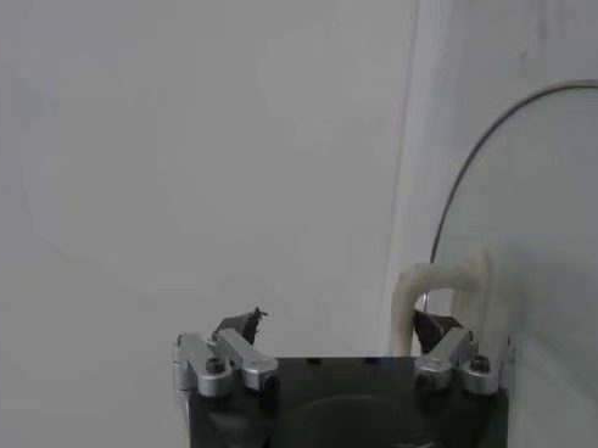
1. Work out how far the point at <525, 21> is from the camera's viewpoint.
Roughly 24.3 cm from the viewpoint.
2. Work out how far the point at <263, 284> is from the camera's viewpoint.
Roughly 59.5 cm from the viewpoint.
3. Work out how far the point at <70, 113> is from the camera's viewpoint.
Roughly 53.7 cm from the viewpoint.
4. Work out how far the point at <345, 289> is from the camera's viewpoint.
Roughly 59.7 cm from the viewpoint.
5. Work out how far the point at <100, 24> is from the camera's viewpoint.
Roughly 51.7 cm from the viewpoint.
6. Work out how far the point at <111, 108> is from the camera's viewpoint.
Roughly 53.8 cm from the viewpoint.
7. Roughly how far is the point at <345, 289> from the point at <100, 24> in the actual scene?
Around 48.3 cm.
